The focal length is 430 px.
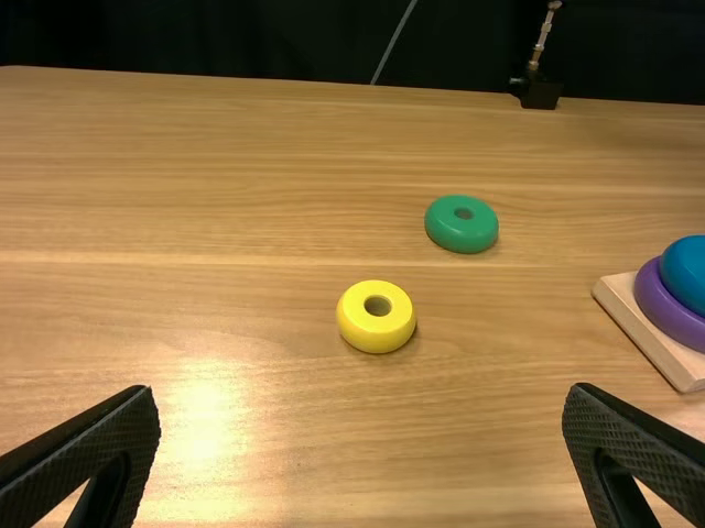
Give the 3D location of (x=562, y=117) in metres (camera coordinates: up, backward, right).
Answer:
(0.186, -0.549, 0.265)

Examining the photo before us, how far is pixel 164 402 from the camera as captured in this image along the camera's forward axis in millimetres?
223

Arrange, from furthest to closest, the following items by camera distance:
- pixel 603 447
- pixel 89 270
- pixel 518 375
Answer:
pixel 89 270 > pixel 518 375 > pixel 603 447

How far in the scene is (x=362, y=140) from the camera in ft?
1.499

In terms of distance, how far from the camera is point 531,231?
1.180 ft

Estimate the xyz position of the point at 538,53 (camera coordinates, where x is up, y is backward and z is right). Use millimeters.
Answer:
(276, -563, 240)

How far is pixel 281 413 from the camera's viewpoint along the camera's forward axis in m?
0.224

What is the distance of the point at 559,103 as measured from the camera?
0.585m

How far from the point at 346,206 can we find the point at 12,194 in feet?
0.885

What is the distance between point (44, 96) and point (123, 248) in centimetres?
30.6

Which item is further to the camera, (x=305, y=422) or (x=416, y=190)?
(x=416, y=190)

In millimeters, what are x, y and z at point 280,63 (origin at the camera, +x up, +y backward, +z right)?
(273, -588, -104)

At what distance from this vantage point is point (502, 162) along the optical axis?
0.445 meters

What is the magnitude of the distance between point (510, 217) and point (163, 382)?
295 mm

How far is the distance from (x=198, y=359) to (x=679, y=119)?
2.206ft

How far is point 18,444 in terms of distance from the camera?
202 mm

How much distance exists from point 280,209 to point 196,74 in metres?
0.356

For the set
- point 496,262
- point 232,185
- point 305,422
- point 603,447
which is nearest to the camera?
point 603,447

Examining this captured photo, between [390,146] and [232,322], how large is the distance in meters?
0.268

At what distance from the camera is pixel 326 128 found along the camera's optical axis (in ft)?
1.550

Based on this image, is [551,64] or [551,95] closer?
[551,95]

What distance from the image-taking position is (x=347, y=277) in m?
0.302

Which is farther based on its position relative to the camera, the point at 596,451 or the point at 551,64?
the point at 551,64
